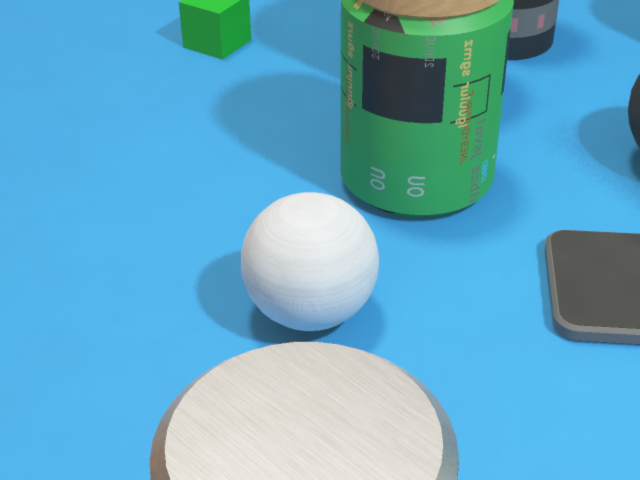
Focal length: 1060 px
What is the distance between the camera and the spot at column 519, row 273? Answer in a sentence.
The spot at column 519, row 273 appears at a camera distance of 47.1 cm.
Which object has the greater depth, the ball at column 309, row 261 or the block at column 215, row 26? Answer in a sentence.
Between the block at column 215, row 26 and the ball at column 309, row 261, the one that lies farther from the camera is the block.
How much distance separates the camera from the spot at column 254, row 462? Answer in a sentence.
Measured from the camera, the spot at column 254, row 462 is 24.6 cm away.
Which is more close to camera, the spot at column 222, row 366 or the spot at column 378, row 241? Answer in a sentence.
Between the spot at column 222, row 366 and the spot at column 378, row 241, the one more in the foreground is the spot at column 222, row 366.
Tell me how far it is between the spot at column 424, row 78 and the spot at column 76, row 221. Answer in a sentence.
The distance separating the spot at column 424, row 78 and the spot at column 76, row 221 is roughly 18.0 cm.
